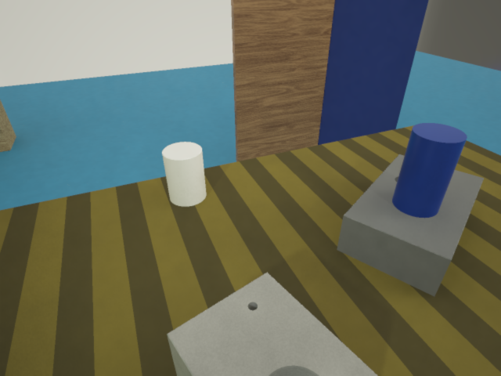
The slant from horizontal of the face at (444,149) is 90°.
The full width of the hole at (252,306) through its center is 0.4 cm.
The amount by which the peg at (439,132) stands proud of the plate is 6.1 cm.
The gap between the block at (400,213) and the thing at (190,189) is 13.6 cm.
